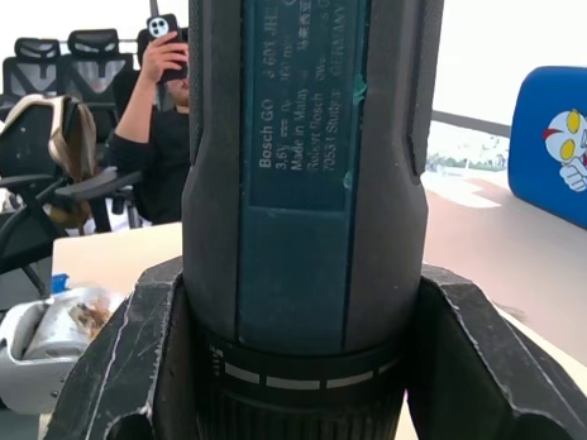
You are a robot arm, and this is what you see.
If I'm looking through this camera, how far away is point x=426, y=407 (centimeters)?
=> Roughly 7.7 centimeters from the viewpoint.
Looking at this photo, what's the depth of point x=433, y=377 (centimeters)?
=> Estimated at 7.4 centimeters.
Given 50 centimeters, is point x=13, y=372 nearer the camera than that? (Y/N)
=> Y.
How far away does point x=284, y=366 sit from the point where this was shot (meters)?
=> I'd say 0.071 meters.
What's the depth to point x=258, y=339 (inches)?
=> Maybe 2.8 inches.
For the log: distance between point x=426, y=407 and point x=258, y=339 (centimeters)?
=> Roughly 2.9 centimeters.
